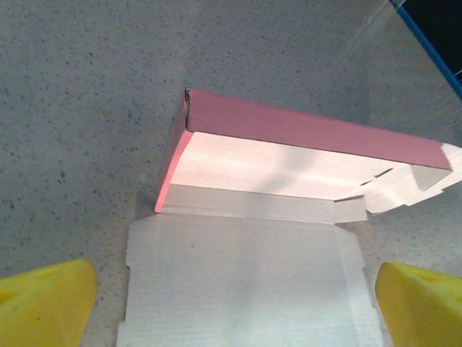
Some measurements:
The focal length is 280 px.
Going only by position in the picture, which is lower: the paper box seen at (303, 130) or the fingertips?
the fingertips
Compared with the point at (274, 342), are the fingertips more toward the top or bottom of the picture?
top
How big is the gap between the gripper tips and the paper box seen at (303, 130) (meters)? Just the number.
0.103
